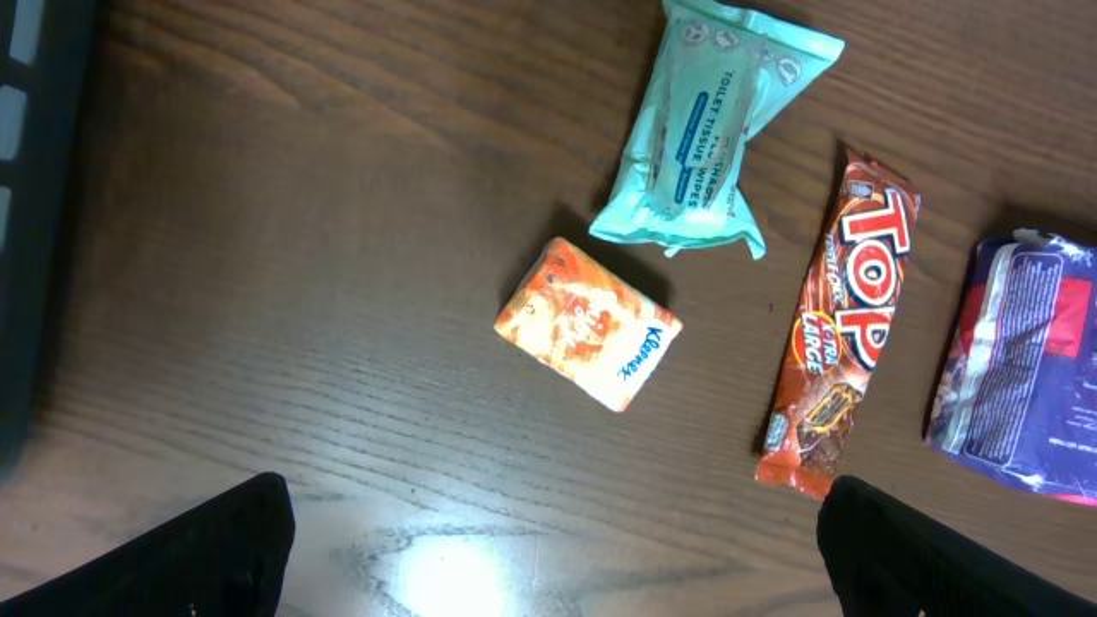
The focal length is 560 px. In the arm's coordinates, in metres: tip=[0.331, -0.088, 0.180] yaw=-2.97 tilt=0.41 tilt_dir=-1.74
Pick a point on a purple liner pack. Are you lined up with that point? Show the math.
Purple liner pack: at (1015, 401)
Where the gripper would land: (497, 350)
Gap right in the picture ≈ 0.261 m
Gap up in the picture ≈ -0.024 m
Picture right, in the arm's axes = (cos(yaw), sin(yaw)) = (cos(-2.97), sin(-2.97)) = (-0.985, -0.171)
Picture up, in the arm's axes = (-sin(yaw), cos(yaw)) = (0.171, -0.985)
Move = gap right * picture right + gap up * picture up = 0.261 * (-0.985, -0.171) + (-0.024) * (0.171, -0.985) = (-0.261, -0.021) m
New position = tip + move = (0.331, -0.088) + (-0.261, -0.021) = (0.070, -0.109) m
Distance to move = sqrt((-0.261)^2 + (-0.021)^2) = 0.262 m
Lined up (within 0.02 m)? 0.262 >= 0.02, so no
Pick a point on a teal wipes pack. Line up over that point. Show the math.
Teal wipes pack: at (741, 60)
Where the gripper would land: (497, 350)
Gap right in the picture ≈ 0.103 m
Gap up in the picture ≈ 0.133 m
Picture right, in the arm's axes = (cos(yaw), sin(yaw)) = (cos(-2.97), sin(-2.97)) = (-0.985, -0.171)
Picture up, in the arm's axes = (-sin(yaw), cos(yaw)) = (0.171, -0.985)
Move = gap right * picture right + gap up * picture up = 0.103 * (-0.985, -0.171) + 0.133 * (0.171, -0.985) = (-0.079, -0.149) m
New position = tip + move = (0.331, -0.088) + (-0.079, -0.149) = (0.252, -0.237) m
Distance to move = sqrt((-0.079)^2 + (-0.149)^2) = 0.169 m
Lined up before the move (within 0.02 m)? 0.169 >= 0.02, so no
